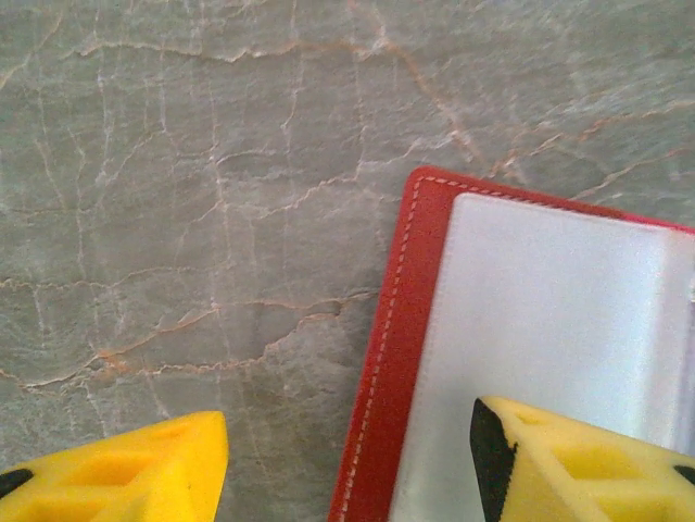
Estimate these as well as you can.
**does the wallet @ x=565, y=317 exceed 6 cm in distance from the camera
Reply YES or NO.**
YES

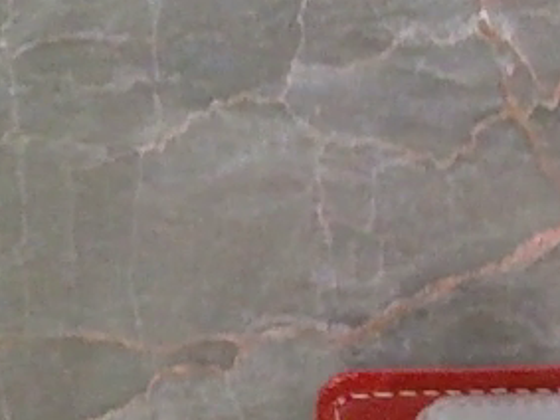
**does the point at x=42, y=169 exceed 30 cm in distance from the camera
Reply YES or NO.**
NO

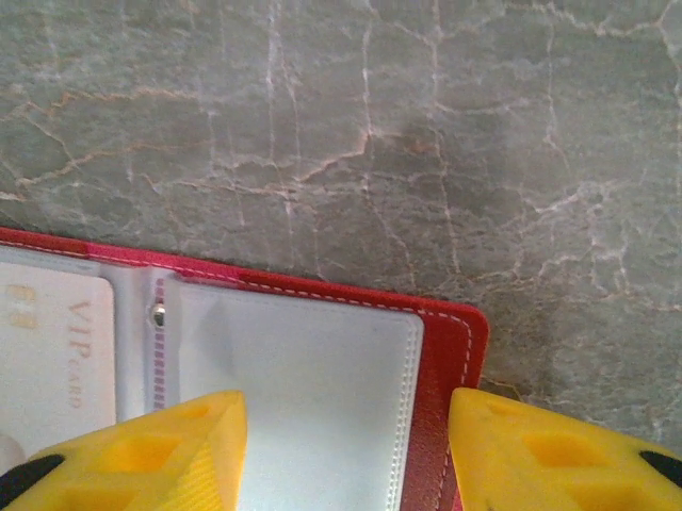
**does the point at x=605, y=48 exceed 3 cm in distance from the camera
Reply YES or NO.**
YES

